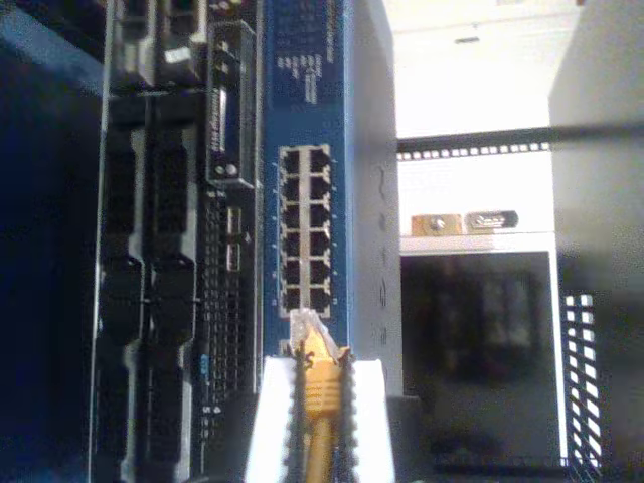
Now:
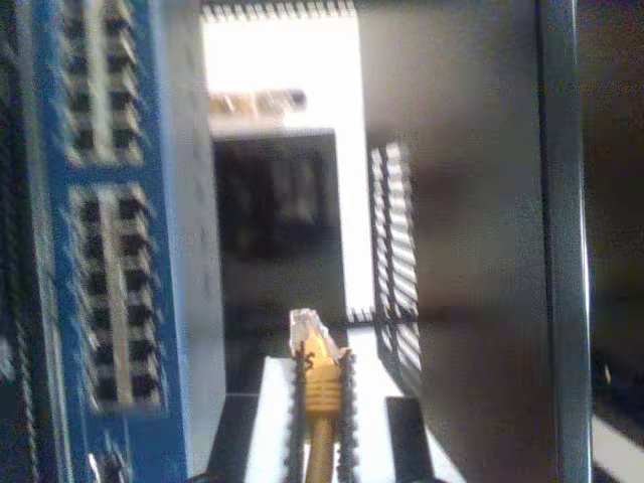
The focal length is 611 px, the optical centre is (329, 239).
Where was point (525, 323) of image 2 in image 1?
out of view
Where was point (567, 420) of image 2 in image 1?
out of view
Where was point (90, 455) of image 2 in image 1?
out of view
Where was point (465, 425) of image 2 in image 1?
out of view
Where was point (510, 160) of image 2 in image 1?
out of view
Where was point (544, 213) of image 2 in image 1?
out of view
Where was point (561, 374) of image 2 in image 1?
out of view
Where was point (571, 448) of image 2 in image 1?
out of view
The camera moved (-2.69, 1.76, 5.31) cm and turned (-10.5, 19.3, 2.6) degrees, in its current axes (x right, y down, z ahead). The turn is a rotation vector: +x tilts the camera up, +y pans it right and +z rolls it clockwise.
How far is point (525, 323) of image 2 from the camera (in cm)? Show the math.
Match in image 1: out of view, so can't triangulate
Depth by eye ≈ 27.6 cm
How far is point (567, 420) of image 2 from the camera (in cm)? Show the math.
Match in image 1: out of view, so can't triangulate
Depth by eye ≈ 25.3 cm
